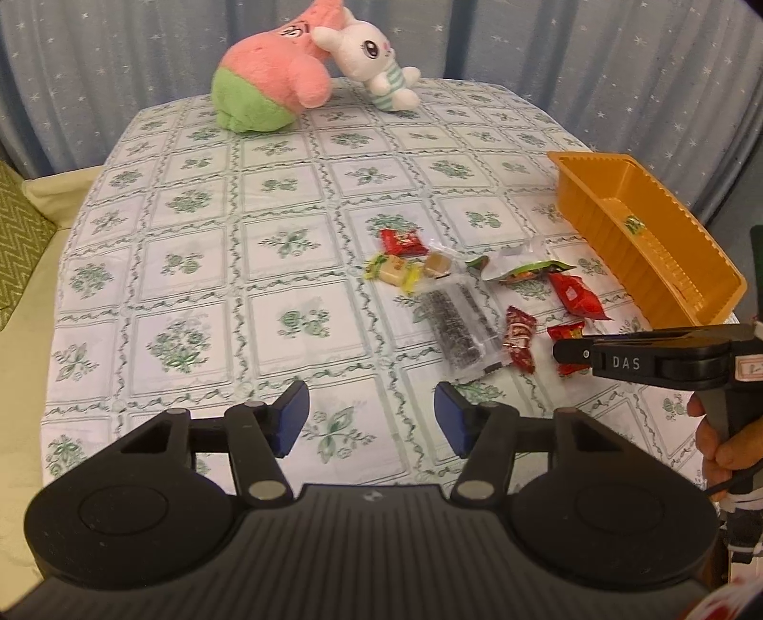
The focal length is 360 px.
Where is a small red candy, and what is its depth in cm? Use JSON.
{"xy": [401, 244], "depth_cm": 30.8}
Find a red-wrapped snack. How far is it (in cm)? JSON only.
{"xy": [581, 302], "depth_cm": 26.7}
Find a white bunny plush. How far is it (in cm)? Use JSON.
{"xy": [358, 48], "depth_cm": 39.4}
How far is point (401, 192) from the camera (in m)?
0.369
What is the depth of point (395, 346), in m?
0.263
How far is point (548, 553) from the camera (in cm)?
4.1
